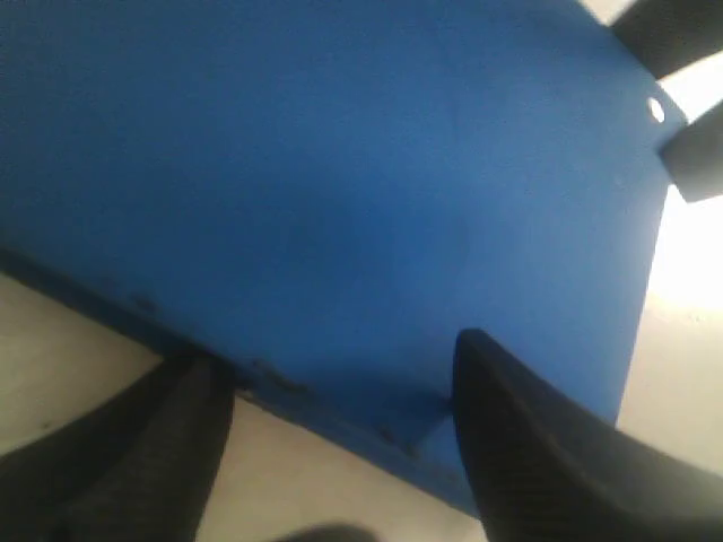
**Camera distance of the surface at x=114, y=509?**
~6.1 cm

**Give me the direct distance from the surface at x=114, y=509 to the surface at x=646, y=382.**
~21.2 cm

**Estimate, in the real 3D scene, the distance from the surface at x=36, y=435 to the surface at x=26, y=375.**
~1.1 cm

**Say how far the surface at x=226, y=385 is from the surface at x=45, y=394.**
~3.4 cm

